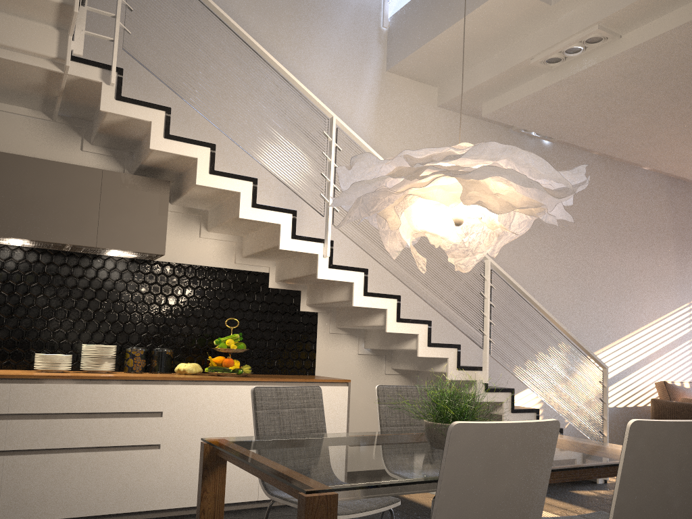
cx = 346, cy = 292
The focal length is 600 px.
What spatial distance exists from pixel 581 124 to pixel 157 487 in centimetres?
502

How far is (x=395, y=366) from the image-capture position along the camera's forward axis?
5363 millimetres

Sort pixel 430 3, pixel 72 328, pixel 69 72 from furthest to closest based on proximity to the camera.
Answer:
pixel 430 3 → pixel 72 328 → pixel 69 72

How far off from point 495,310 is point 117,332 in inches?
115

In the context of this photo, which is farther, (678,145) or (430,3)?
(678,145)

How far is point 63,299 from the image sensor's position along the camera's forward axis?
4.13 metres

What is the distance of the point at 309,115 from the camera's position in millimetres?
4117

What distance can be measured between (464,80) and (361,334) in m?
2.56

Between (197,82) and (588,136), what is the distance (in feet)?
14.0

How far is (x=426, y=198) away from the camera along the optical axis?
2.40 metres

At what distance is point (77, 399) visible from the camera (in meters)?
3.59

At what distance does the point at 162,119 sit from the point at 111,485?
2.26 m

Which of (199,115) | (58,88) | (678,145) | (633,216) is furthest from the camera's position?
(633,216)

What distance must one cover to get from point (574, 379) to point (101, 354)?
3873 millimetres

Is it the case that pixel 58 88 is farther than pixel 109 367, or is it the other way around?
pixel 109 367

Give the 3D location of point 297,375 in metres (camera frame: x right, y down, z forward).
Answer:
(-0.40, 0.68, 4.93)

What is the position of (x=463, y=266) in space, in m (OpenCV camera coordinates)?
(0.53, -0.12, 2.68)

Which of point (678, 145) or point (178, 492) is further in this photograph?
point (678, 145)

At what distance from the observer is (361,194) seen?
8.32 feet

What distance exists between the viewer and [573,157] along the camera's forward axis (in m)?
6.89

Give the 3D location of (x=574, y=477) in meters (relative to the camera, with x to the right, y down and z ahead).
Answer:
(0.85, 0.69, 2.23)

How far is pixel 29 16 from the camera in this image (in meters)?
3.24

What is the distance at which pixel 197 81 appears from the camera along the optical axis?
3738 mm
